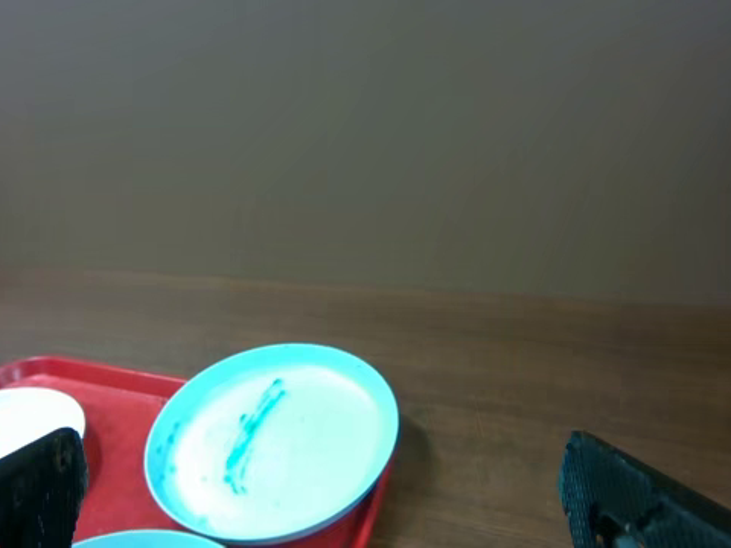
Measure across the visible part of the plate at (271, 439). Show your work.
Physical size ≈ 17.9 cm
Opposite edges: (148, 443), (393, 443)
Size in the image = 393 − 148 = 245 px
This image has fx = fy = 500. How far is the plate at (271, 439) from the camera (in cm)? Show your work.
Depth = focal length × physical size / size in the image = 500 × 17.9 / 245 = 36.5 cm
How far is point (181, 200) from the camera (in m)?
0.696
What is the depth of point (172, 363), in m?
0.511
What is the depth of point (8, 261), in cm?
84.7
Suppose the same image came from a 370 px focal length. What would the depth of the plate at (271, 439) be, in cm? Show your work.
Depth = focal length × physical size / size in the image = 370 × 17.9 / 245 = 27.0 cm
